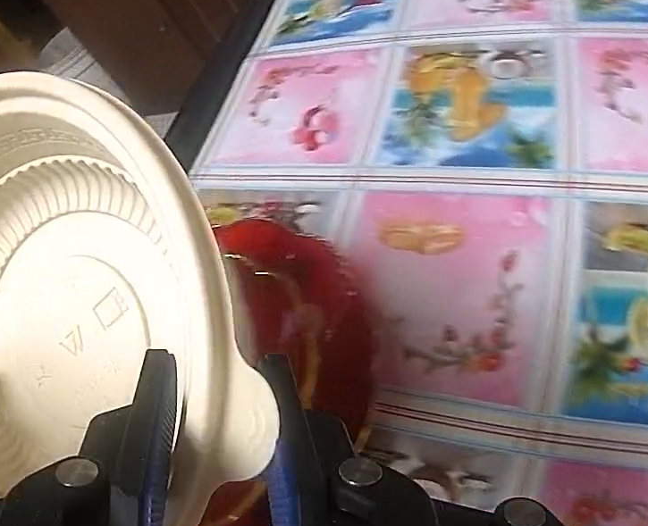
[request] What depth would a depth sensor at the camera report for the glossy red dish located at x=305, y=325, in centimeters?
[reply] 25 cm
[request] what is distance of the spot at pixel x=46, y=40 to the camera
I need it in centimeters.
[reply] 184 cm
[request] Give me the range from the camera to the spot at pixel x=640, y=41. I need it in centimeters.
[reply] 34 cm
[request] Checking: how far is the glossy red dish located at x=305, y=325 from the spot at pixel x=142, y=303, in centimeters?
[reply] 11 cm
